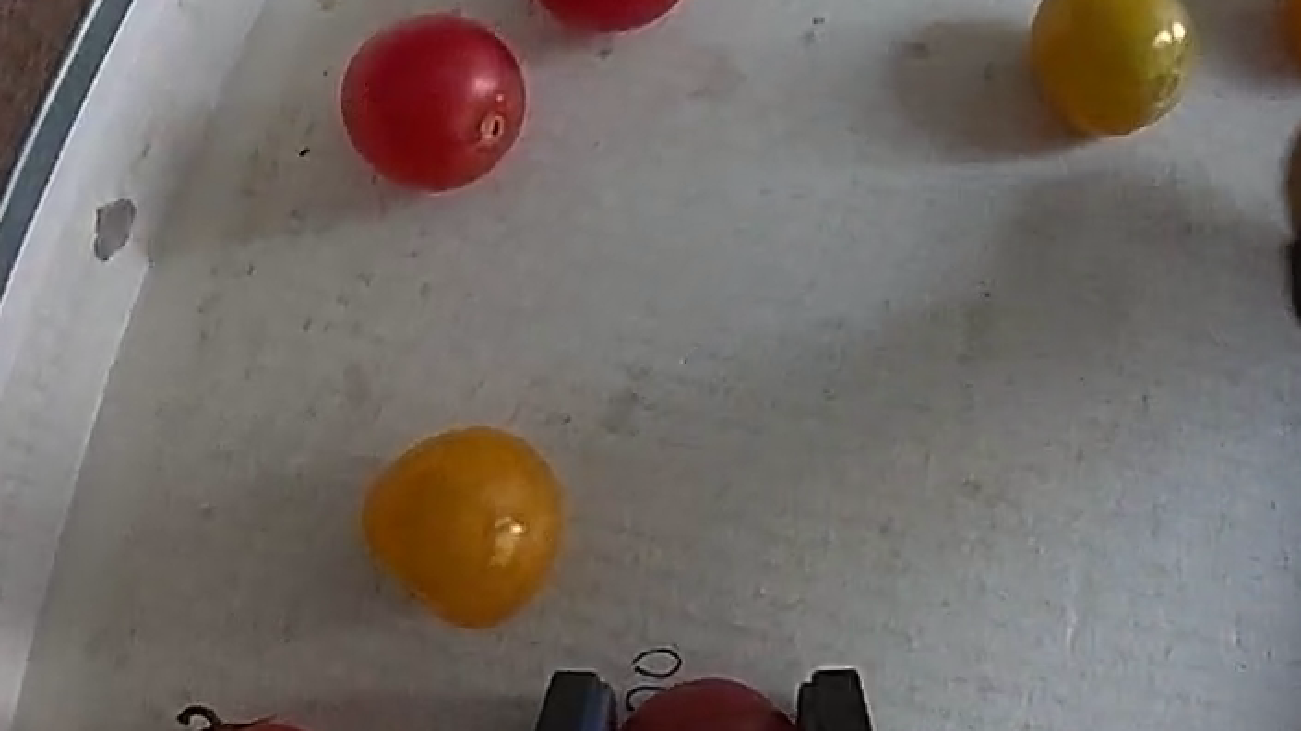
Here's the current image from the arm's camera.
If the small red tomato at (429, 89) slid sideways at a constant speed, which way, right or left, would get it out of the photo sooner?
Left.
Someone sharing the camera's viewpoint is told to glance toward the white tray at (1290, 665). With 12 o'clock straight ahead, should they glance nearer 3 o'clock or 9 o'clock?
3 o'clock.
After rotating the image 180 degrees, would the small red tomato at (429, 89) be shown higher than the yellow tomato at (460, 523)?
No.
